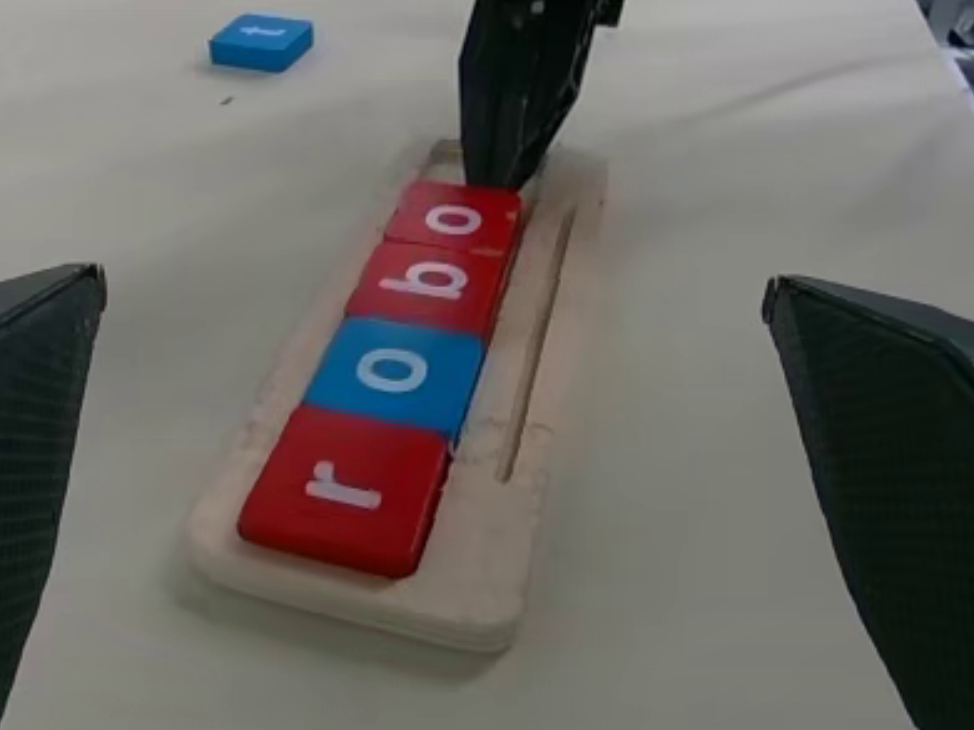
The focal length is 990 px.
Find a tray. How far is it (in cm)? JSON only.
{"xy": [499, 479], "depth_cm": 19.3}
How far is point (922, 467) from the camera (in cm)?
7.6
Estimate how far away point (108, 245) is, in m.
0.27
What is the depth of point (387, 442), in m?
0.19
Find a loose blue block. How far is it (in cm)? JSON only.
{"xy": [257, 41], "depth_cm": 37.4}
